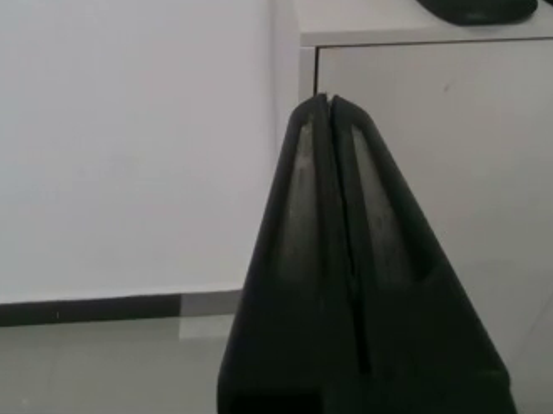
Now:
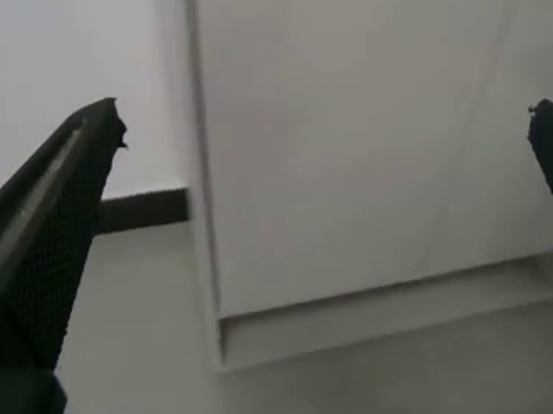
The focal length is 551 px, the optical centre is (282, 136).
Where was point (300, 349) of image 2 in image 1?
out of view
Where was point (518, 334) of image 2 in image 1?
out of view
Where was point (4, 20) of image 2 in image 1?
[154, 173]
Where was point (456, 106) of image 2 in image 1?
[514, 323]
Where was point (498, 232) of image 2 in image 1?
[544, 389]
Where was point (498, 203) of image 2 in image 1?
[545, 375]
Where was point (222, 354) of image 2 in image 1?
out of view
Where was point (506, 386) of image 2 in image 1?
out of view
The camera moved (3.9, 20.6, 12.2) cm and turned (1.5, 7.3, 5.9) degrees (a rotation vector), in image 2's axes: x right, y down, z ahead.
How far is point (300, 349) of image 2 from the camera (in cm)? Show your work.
In image 1: out of view, so can't triangulate
Depth ≈ 67.4 cm
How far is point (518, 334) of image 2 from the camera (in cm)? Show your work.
In image 1: out of view, so can't triangulate
Depth ≈ 72.1 cm
